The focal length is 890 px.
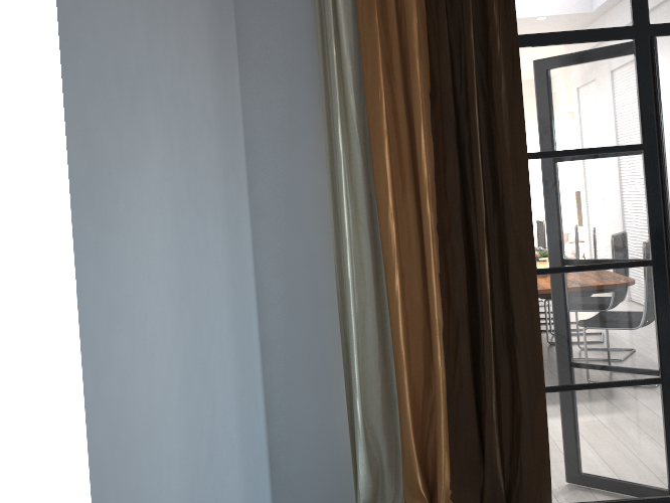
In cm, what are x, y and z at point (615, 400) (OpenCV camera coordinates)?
(124, 66, 396)

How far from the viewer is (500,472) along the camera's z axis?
11.8 feet

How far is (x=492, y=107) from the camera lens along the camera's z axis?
355cm

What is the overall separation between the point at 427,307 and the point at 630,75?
4.53 feet

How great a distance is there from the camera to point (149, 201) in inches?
80.8

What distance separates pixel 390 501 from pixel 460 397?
524mm

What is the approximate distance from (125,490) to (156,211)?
2.19 ft

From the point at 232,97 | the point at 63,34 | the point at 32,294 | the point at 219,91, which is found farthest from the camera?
the point at 32,294

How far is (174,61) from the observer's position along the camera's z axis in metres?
2.43

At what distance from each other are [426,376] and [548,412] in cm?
68

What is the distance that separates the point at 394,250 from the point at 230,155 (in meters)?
0.78

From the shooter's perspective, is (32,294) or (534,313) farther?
(32,294)

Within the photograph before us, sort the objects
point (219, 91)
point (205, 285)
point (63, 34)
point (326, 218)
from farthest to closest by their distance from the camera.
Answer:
point (326, 218), point (219, 91), point (205, 285), point (63, 34)

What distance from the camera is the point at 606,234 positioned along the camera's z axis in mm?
3913

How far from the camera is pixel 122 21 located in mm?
1915

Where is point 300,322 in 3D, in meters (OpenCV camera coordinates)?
(-0.14, 0.30, 3.77)

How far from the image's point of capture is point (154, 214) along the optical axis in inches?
82.4

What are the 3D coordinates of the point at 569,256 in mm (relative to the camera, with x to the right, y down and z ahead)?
(1040, 20, 3924)

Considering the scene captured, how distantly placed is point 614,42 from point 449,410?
69.1 inches

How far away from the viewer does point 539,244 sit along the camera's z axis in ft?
12.9

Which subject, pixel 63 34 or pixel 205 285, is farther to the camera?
pixel 205 285

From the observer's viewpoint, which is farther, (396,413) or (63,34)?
(396,413)

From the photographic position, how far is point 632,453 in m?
3.97
